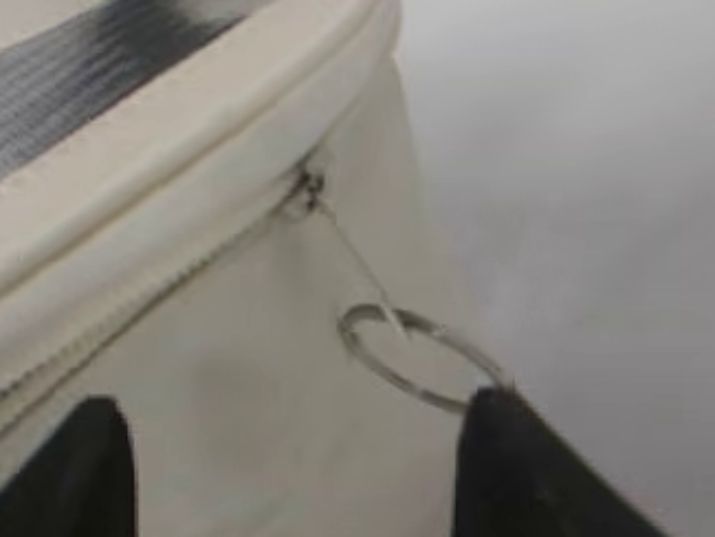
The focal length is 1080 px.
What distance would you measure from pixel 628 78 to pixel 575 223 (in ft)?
0.187

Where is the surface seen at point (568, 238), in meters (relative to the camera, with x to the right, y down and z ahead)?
(0.057, -0.008, 0.296)

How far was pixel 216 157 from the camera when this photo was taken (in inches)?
5.44

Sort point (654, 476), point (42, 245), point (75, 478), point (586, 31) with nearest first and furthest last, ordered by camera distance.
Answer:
point (75, 478) < point (42, 245) < point (654, 476) < point (586, 31)

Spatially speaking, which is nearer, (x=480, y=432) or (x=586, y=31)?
(x=480, y=432)

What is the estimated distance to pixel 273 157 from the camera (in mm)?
143

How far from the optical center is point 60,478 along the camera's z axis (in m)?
0.096

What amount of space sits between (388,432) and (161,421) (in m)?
0.067

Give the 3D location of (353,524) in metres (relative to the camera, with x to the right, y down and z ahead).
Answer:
(-0.001, 0.051, 0.217)

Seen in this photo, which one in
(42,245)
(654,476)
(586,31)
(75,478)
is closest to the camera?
(75,478)

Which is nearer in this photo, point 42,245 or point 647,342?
point 42,245

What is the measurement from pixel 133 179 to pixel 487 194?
0.189 metres

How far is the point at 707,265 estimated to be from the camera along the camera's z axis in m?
0.281

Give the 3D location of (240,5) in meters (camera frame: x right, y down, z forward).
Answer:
(-0.017, -0.039, 0.159)

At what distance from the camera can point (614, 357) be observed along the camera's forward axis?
270mm

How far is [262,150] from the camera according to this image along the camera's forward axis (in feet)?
0.464

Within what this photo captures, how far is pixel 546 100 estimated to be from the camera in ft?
1.081

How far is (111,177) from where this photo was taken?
0.134 m

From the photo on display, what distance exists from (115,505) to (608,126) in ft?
0.786

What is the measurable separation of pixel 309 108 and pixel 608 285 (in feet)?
0.522

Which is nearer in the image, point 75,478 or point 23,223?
point 75,478

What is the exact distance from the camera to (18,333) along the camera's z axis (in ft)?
0.411

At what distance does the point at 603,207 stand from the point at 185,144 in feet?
0.612
